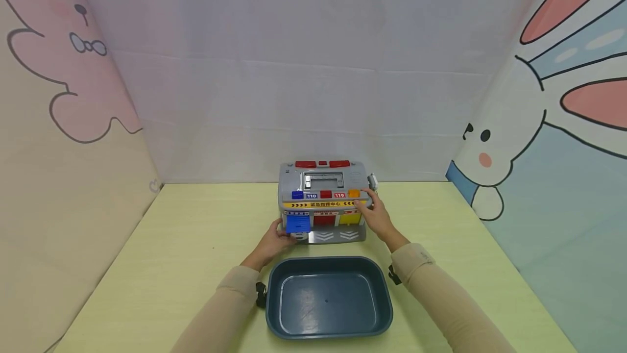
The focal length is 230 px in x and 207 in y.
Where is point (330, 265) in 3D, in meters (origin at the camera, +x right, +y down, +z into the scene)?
(0.036, 0.224, 0.532)

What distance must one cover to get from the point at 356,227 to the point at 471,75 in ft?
1.810

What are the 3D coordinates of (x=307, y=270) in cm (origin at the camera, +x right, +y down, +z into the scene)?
(-1.8, 23.8, 53.5)

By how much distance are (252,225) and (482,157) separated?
69.9 cm

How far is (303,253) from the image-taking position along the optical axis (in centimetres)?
59.2

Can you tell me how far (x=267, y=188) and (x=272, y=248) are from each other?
0.306 m

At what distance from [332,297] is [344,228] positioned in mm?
192

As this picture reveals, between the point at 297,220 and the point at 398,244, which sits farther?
the point at 297,220

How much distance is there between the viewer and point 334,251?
60.5 centimetres

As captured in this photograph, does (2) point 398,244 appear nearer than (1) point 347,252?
Yes

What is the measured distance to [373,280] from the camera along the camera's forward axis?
52.4cm

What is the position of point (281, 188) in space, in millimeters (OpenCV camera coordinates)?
(-86, 33, 595)

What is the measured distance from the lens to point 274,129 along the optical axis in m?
0.688

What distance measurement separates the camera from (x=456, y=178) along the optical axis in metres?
0.786

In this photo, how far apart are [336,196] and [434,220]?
0.346 meters

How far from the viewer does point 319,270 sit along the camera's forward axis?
532 mm

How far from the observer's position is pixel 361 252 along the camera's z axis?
1.976 feet

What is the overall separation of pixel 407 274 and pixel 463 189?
1.550ft

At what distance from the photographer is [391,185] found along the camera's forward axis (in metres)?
0.853

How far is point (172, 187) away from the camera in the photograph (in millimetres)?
759
